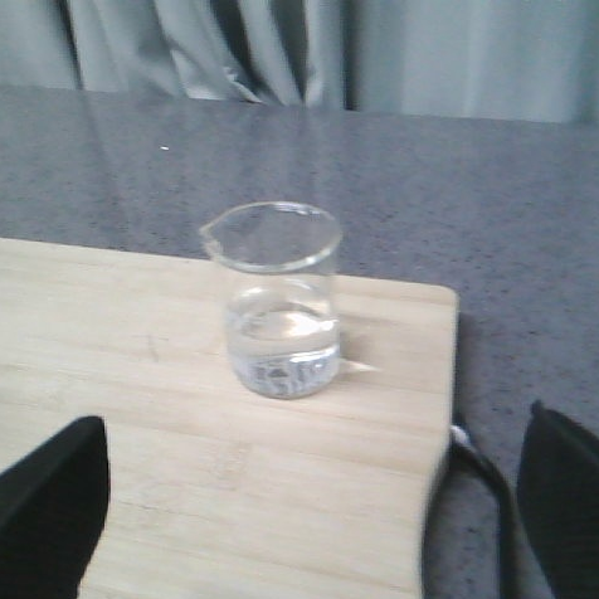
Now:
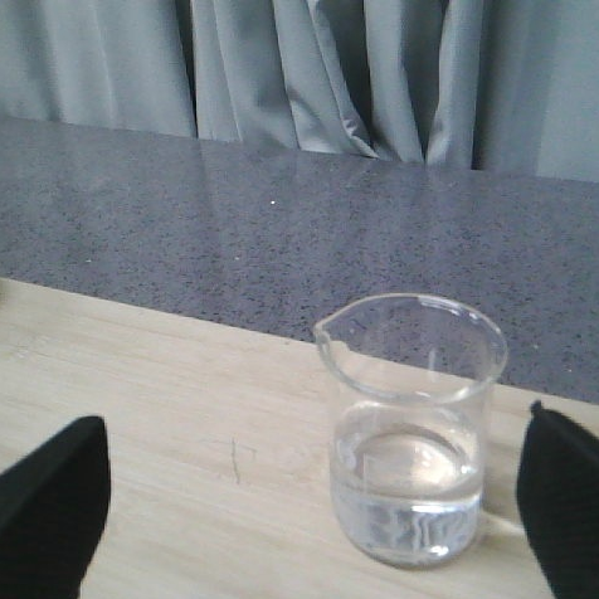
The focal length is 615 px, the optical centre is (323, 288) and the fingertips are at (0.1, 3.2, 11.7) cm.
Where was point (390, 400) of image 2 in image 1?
[261, 276]
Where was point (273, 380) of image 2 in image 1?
[178, 290]
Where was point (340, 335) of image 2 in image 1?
[220, 236]
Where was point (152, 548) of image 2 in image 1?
[93, 408]
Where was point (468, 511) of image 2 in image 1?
[328, 357]
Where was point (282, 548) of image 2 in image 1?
[195, 397]
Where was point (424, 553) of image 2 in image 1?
[301, 387]
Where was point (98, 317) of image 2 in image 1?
[16, 254]
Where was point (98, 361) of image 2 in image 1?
[23, 288]
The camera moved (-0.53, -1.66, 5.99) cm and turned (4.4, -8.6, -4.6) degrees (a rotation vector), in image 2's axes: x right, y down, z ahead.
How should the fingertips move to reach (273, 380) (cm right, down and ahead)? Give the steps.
Match in image 1: (178, 290)
Lens distortion: small
Without the rotation = (178, 290) rotated by (-4.4, 8.6, 4.6) degrees = (271, 329)
Parallax in y = 329 − 380 = -51 px
Pixels from centre = 329 − 288 = 41 px
Depth = (focal length × move down − pixels from centre × move ahead) / parallax = (615 × (-1.66) − 41 × 5.99) / (-51) = (-1020.9 − 245.59) / (-51) = -1266.49 / (-51) = 24.8 cm
Right of the camera = (x − centre x) × depth / focal length = (273 − 323) × 24.8 / 615 = -2.0 cm
Down from the camera = (y − centre y) × depth / focal length = (380 − 288) × 24.8 / 615 = 3.7 cm
From the fingertips = (right, down, depth) − fingertips = (-2.0, 3.7, 24.8) − (0.1, 3.2, 11.7) = (-2.1, 0.5, 13.1) cm
If I closed now, would that point be between the fingertips? no
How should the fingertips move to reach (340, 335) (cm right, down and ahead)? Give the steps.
Match in image 1: (220, 236)
Lens distortion: small
Without the rotation = (220, 236) rotated by (-4.4, 8.6, 4.6) degrees = (316, 279)
Parallax in y = 279 − 335 = -56 px
Pixels from centre = 279 − 288 = -9 px
Depth = (focal length × move down − pixels from centre × move ahead) / parallax = (615 × (-1.66) − (-9) × 5.99) / (-56) = (-1020.9 − (-53.91)) / (-56) = -966.99 / (-56) = 17.3 cm
Right of the camera = (x − centre x) × depth / focal length = (340 − 323) × 17.3 / 615 = 0.5 cm
Down from the camera = (y − centre y) × depth / focal length = (335 − 288) × 17.3 / 615 = 1.3 cm
From the fingertips = (right, down, depth) − fingertips = (0.5, 1.3, 17.3) − (0.1, 3.2, 11.7) = (0.4, -1.9, 5.6) cm
If I closed now, would that point be between the fingertips? no
